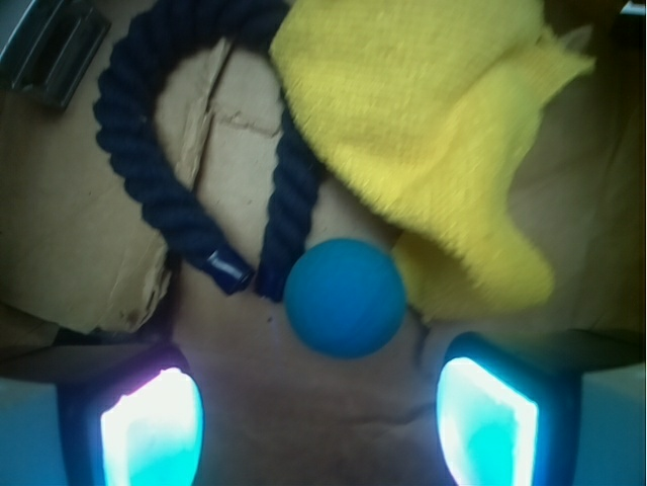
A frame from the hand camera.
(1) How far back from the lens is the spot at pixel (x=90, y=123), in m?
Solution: In this image, the depth of the spot at pixel (x=90, y=123) is roughly 0.128 metres.
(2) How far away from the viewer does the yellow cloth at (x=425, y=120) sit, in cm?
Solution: The estimated depth of the yellow cloth at (x=425, y=120) from the camera is 9.1 centimetres.
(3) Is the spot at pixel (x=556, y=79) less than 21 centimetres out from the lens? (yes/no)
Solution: yes
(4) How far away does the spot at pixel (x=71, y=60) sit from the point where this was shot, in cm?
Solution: The range from the camera to the spot at pixel (x=71, y=60) is 11.9 centimetres.
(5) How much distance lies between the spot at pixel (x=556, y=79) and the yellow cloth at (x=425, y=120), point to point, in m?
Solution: The 3D distance between the spot at pixel (x=556, y=79) and the yellow cloth at (x=425, y=120) comes to 0.049 metres.
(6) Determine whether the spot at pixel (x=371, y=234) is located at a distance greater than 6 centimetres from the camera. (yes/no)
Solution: yes
